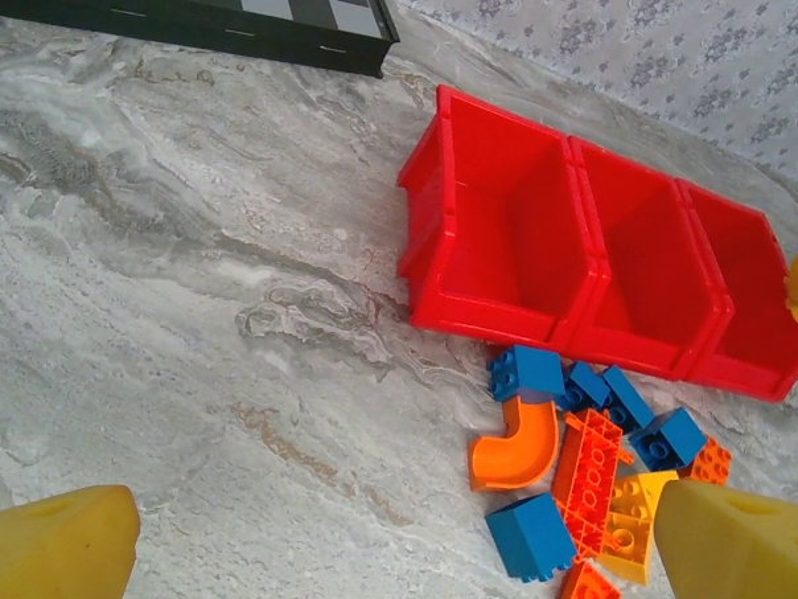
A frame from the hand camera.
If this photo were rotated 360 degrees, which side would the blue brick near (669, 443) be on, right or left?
Right.
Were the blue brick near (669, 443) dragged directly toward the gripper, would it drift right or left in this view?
Left.
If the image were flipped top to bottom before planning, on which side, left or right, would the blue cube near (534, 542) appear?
Right.
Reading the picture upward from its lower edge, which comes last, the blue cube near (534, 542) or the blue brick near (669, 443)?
The blue brick.
